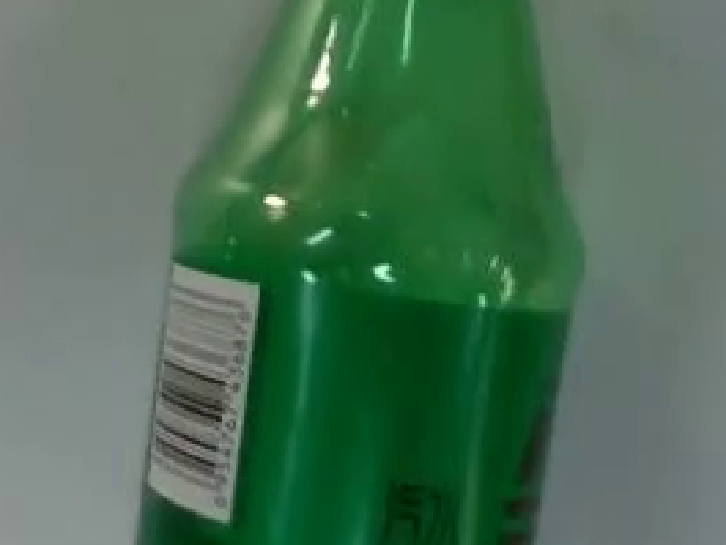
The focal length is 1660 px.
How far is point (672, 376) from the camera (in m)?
0.284
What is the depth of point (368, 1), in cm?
23.8
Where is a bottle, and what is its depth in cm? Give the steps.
Location: (373, 250)
Opposite edges: (171, 288), (566, 333)
Size in the image = √((566 − 171)² + (333 − 288)²) = 398 px
Real size ≈ 5.7 cm
Depth = focal length × real size / size in the image = 1660 × 5.7 / 398 = 23.8 cm
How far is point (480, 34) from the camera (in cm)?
24.2
